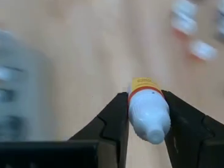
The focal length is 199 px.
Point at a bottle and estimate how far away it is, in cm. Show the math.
Location: (148, 111)
Endpoints: (128, 111), (168, 109)
Span in pixels = sqrt((168 - 128)^2 + (111 - 109)^2) = 40 px
Physical span: about 1.6 cm
Distance from the camera = focal length * physical span / span in pixels = 199 * 1.6 / 40 = 8.0 cm
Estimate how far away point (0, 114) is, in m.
0.283
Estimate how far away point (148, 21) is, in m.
0.284
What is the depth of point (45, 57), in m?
0.291
